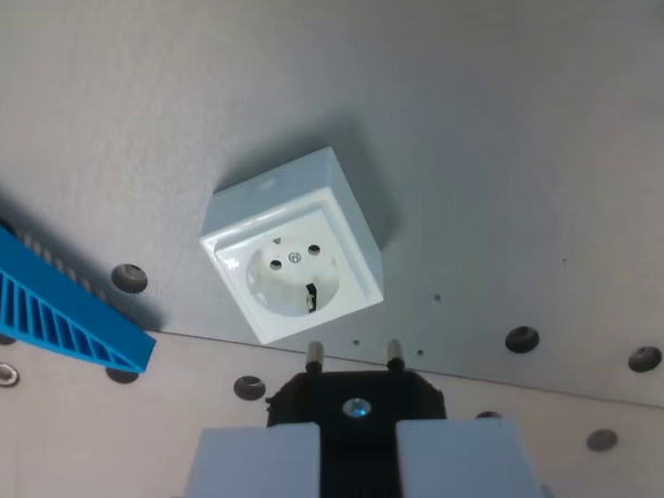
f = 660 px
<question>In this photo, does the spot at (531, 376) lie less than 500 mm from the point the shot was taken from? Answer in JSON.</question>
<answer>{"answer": true}</answer>
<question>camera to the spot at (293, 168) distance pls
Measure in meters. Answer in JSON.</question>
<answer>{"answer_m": 0.303}</answer>
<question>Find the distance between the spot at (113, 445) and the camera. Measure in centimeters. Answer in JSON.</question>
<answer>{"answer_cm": 40.1}</answer>
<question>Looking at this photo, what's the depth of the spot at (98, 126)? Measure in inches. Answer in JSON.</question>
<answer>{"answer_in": 12.1}</answer>
